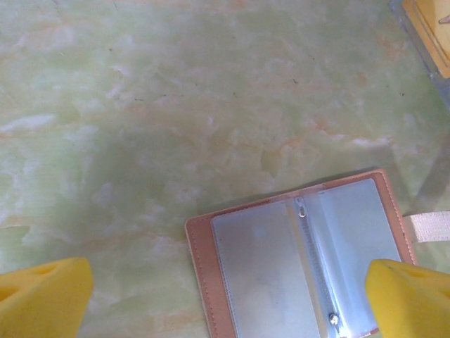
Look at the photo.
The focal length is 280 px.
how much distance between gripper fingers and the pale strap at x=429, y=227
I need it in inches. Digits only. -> 7.6
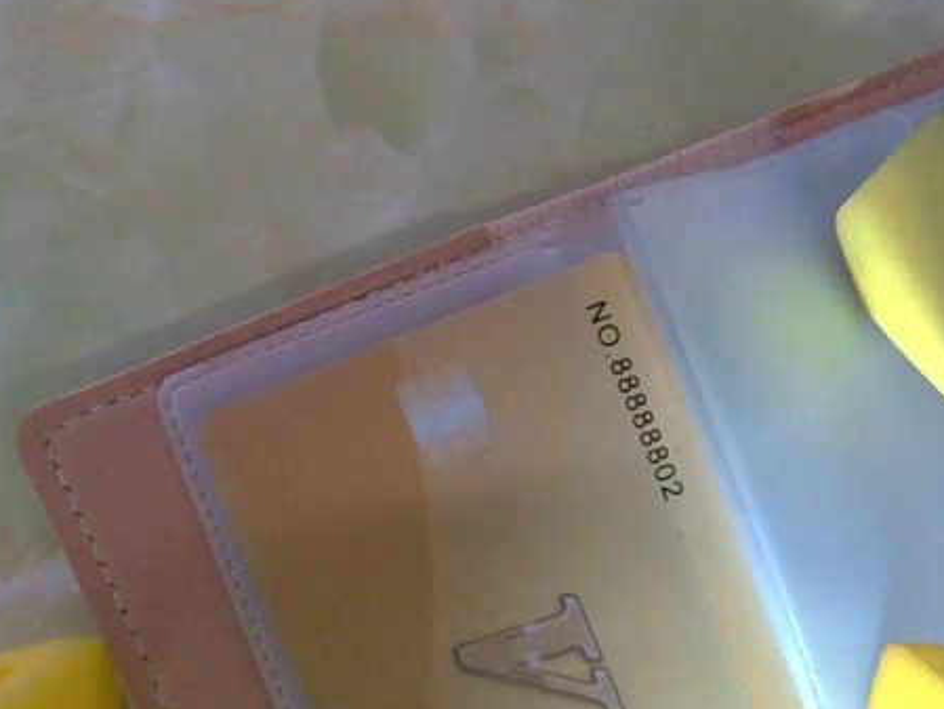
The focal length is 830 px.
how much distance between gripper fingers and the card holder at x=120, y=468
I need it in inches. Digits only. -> 1.8
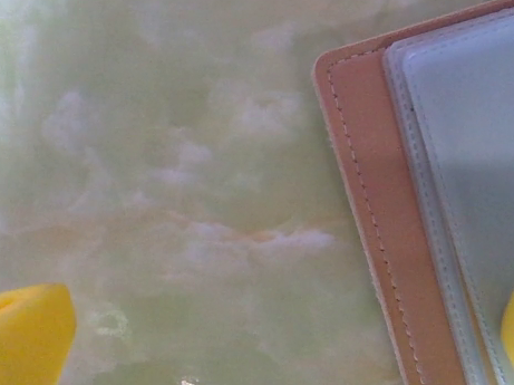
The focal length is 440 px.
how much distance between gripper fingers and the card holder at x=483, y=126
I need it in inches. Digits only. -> 2.2
